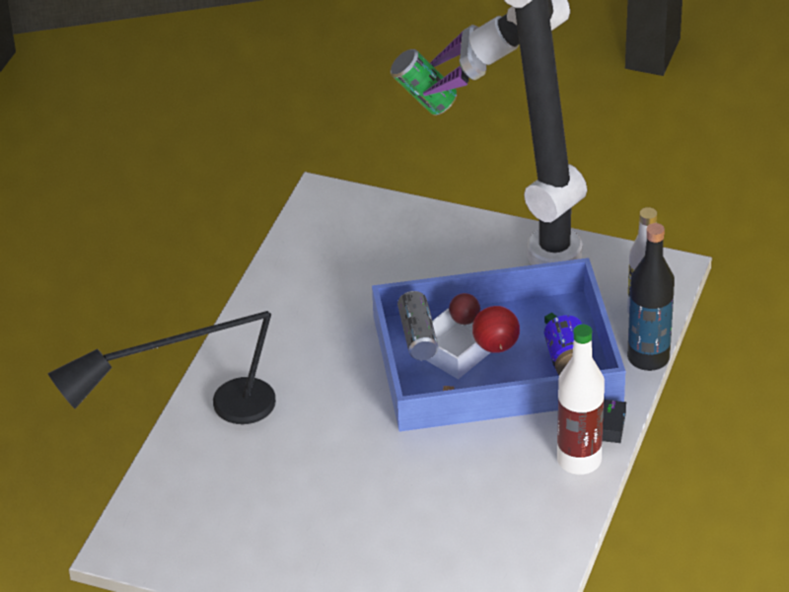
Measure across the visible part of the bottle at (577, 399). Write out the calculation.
Actual span ~ 7.4 cm
Opposite edges: (558, 399), (602, 400)
Span in pixels = sqrt((602 - 558)**2 + (400 - 399)**2) = 44 px
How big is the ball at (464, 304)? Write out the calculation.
Actual span ~ 5.4 cm
Opposite edges: (464, 293), (464, 324)
Span in pixels = 324 - 293 = 31 px
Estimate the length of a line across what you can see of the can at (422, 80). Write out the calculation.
Actual span ~ 13.3 cm
Opposite edges: (398, 56), (448, 107)
Span in pixels = sqrt((448 - 398)**2 + (107 - 56)**2) = 71 px
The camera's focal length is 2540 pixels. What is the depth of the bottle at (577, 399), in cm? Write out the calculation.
Depth = focal length * actual span / span in pixels = 2540 * 7.4 / 44 = 427.2 cm
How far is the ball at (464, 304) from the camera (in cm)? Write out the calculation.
Depth = focal length * actual span / span in pixels = 2540 * 5.4 / 31 = 442.5 cm
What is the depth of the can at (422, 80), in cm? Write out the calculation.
Depth = focal length * actual span / span in pixels = 2540 * 13.3 / 71 = 475.8 cm
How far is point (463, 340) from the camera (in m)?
4.57
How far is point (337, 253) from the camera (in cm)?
476.4
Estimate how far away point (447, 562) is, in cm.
418.9
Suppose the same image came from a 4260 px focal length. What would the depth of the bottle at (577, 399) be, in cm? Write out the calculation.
Depth = focal length * actual span / span in pixels = 4260 * 7.4 / 44 = 716.5 cm
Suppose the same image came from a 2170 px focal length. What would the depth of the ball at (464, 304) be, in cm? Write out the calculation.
Depth = focal length * actual span / span in pixels = 2170 * 5.4 / 31 = 378.0 cm
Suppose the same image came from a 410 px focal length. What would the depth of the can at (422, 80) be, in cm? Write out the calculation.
Depth = focal length * actual span / span in pixels = 410 * 13.3 / 71 = 76.8 cm
